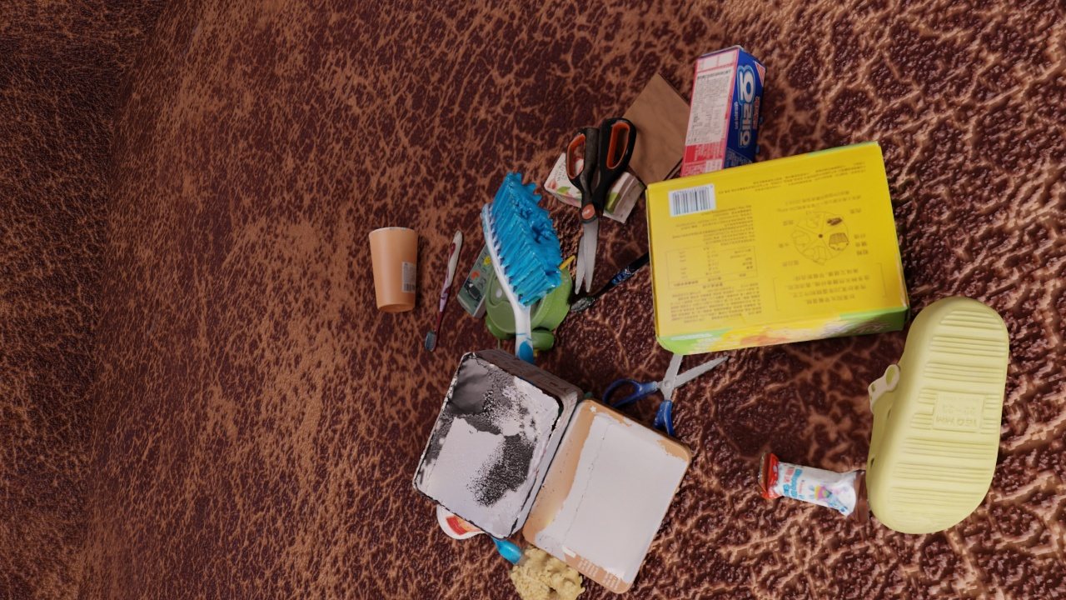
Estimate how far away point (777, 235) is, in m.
0.661
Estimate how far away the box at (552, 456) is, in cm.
82.4
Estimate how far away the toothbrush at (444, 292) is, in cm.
115.1
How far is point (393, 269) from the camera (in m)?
1.173
